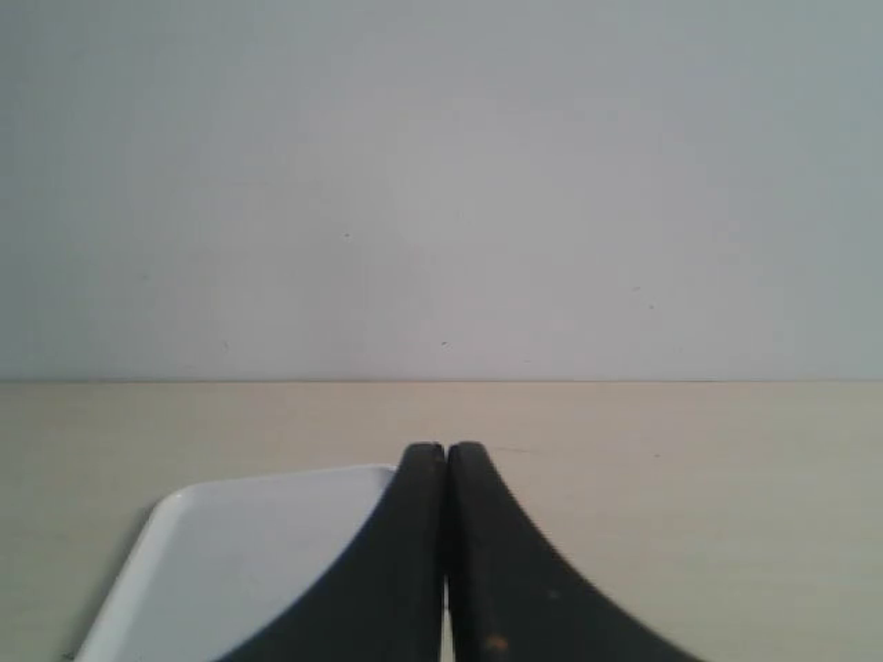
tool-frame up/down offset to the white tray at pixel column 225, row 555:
Down: 26 centimetres
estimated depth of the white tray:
48 centimetres
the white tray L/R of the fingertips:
Left
